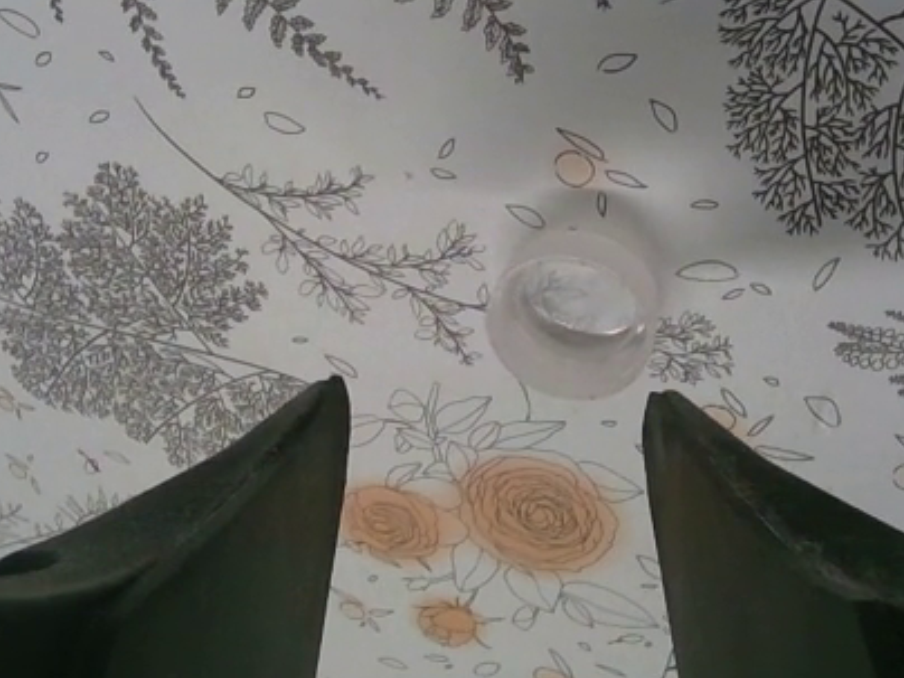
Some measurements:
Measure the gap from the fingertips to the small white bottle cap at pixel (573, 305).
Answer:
0.037 m.
